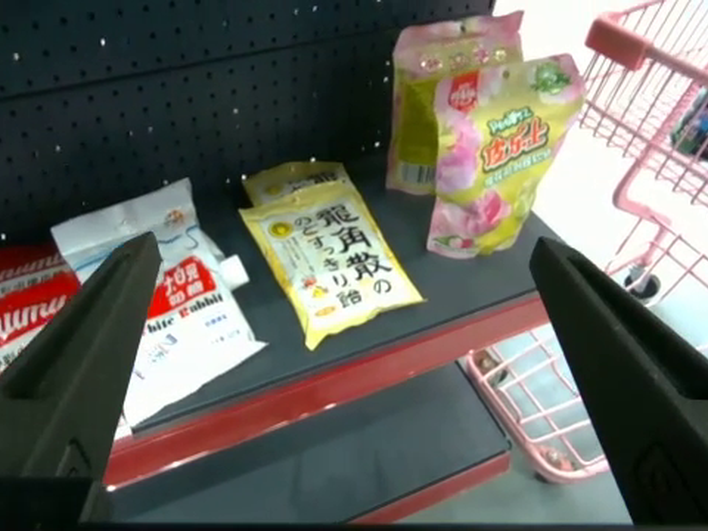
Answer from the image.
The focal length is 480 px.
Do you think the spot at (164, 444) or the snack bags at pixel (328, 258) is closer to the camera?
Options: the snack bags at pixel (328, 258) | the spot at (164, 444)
the spot at (164, 444)
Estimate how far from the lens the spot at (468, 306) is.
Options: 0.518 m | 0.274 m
0.518 m
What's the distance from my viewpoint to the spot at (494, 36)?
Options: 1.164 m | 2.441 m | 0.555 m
0.555 m
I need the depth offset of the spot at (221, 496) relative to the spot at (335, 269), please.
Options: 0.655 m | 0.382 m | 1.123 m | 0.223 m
0.223 m
